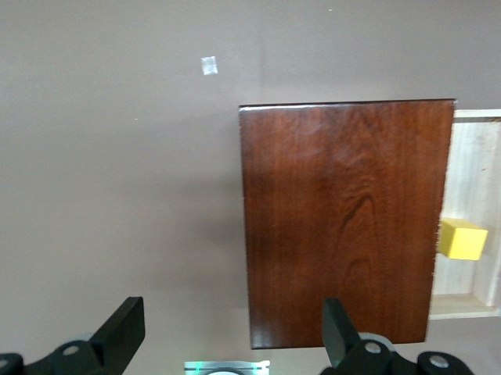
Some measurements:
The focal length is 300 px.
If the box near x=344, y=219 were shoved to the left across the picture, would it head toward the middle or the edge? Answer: the middle
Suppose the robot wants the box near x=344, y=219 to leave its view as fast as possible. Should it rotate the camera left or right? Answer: left
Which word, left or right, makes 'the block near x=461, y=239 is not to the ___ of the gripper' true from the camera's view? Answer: left
